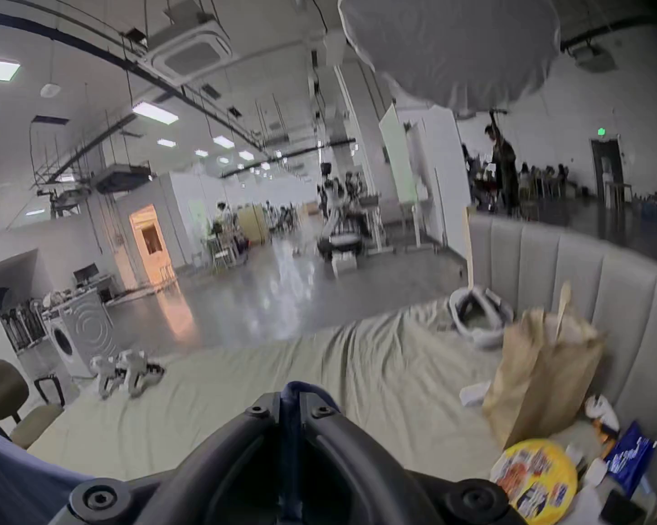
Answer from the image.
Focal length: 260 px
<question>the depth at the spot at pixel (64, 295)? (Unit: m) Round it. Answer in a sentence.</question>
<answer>Seen from the camera, the spot at pixel (64, 295) lies at a depth of 1.72 m.</answer>
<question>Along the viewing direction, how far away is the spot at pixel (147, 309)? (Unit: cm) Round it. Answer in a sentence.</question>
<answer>The spot at pixel (147, 309) appears at a camera distance of 404 cm.</answer>
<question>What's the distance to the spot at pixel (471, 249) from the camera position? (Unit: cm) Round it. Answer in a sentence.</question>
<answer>The spot at pixel (471, 249) has a depth from the camera of 99 cm.</answer>
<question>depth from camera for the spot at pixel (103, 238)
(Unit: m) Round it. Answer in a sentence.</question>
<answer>The camera is separated from the spot at pixel (103, 238) by 5.47 m.</answer>
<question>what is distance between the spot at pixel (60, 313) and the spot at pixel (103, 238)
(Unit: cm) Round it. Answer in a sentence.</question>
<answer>Going straight from the spot at pixel (60, 313) to the spot at pixel (103, 238) covers 571 cm.</answer>
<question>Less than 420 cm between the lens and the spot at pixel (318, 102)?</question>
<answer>no</answer>
